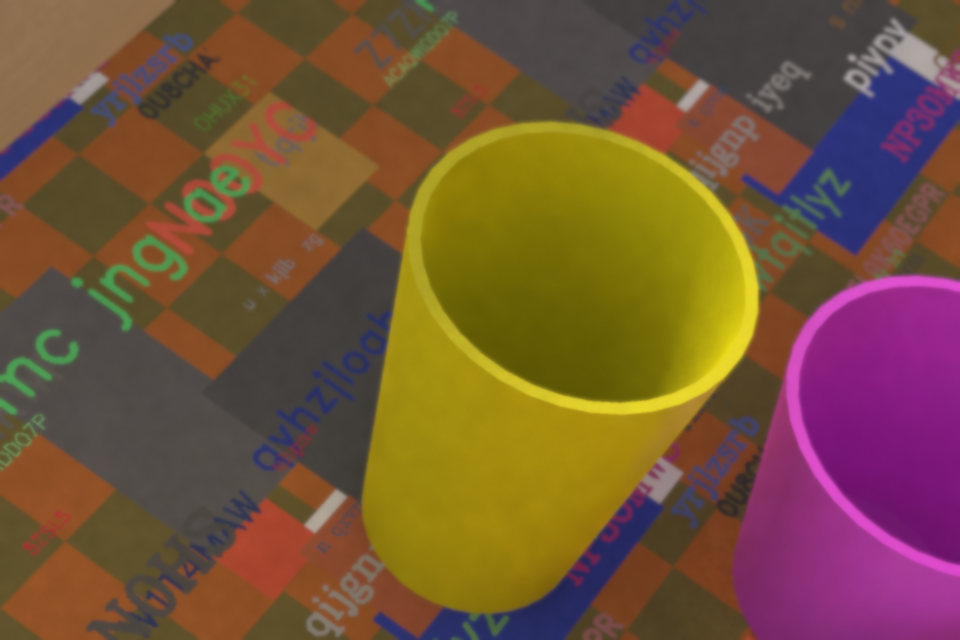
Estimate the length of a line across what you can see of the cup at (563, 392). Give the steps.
Actual size ≈ 7.6 cm
Opposite edges: (402, 261), (653, 465)
Apparent size = √((653 − 402)² + (465 − 261)²) = 323 px
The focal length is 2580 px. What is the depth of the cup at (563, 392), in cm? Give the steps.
Depth = focal length × actual size ÷ apparent size = 2580 × 7.6 ÷ 323 = 60.7 cm
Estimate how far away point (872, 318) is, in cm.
63.5
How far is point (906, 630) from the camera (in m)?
0.61
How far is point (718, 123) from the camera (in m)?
0.76
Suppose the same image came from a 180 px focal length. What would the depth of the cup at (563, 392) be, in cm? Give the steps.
Depth = focal length × actual size ÷ apparent size = 180 × 7.6 ÷ 323 = 4.2 cm
